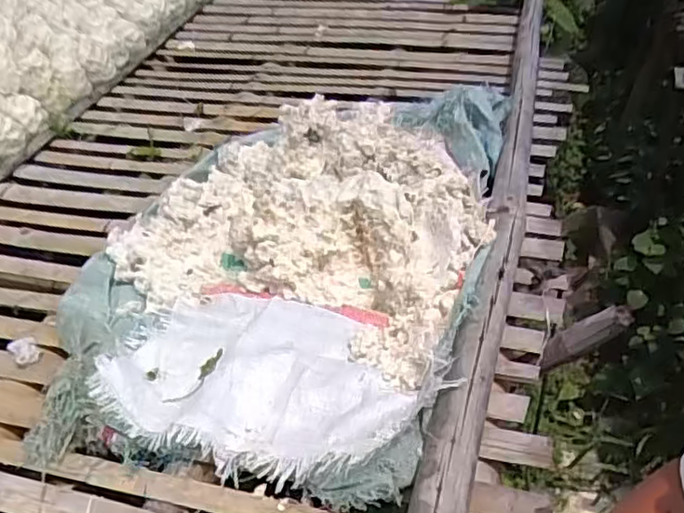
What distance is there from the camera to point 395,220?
2.934 feet

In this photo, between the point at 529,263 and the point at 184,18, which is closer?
the point at 529,263

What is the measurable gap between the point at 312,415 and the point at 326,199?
333 mm

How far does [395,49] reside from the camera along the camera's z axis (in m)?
1.650

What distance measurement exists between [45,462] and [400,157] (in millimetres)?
648

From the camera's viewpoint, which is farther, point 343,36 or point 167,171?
point 343,36

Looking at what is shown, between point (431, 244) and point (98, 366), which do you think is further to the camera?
point (431, 244)

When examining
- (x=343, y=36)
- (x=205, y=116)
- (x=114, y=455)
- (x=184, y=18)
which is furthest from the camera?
(x=184, y=18)

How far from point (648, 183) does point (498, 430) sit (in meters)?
1.675

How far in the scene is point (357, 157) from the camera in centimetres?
101.7

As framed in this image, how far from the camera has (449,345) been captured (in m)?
0.717

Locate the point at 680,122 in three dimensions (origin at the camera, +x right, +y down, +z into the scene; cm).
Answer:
(115.3, -45.4, 214.6)

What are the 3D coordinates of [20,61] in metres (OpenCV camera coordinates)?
(-0.704, -0.424, 1.520)

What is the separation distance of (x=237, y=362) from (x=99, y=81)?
3.419 ft

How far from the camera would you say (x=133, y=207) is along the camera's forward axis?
118.1 cm

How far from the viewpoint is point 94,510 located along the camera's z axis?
0.699 meters

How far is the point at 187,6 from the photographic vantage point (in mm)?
1987

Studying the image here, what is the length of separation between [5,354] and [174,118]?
68.1cm

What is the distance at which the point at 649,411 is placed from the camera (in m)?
1.602

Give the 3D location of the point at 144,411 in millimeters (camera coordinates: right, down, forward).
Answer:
(-227, 180, 760)

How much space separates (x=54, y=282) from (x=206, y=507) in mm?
512

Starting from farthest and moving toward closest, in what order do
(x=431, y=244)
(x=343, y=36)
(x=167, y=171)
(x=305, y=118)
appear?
(x=343, y=36), (x=167, y=171), (x=305, y=118), (x=431, y=244)

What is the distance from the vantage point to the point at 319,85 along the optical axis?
1538 mm
